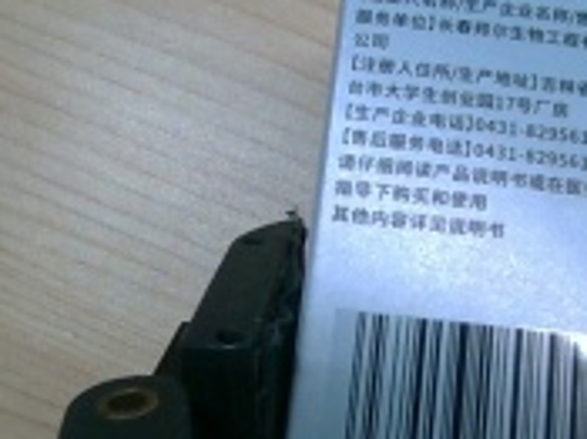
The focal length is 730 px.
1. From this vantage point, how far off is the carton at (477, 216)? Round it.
I'd estimate 8 centimeters.
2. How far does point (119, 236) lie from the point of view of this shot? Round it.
Estimated at 17 centimeters.
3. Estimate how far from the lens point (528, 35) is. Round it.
Maybe 8 centimeters.
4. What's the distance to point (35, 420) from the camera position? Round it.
The camera is 16 centimeters from point (35, 420).
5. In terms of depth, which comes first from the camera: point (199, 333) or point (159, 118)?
Point (199, 333), I think.
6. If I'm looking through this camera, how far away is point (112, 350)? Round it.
Maybe 16 centimeters.
